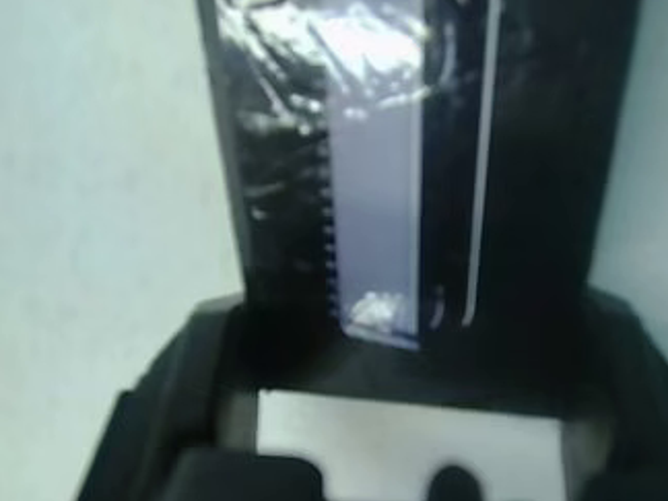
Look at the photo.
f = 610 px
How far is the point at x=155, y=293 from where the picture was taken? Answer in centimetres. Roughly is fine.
14 cm
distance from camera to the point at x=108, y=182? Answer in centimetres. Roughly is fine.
14 cm
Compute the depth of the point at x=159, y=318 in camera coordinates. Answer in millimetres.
138 mm
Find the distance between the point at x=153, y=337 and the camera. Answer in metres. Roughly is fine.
0.14 m
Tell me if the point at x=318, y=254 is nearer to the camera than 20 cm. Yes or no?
yes
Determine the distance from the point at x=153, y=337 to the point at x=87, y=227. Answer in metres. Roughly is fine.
0.03 m
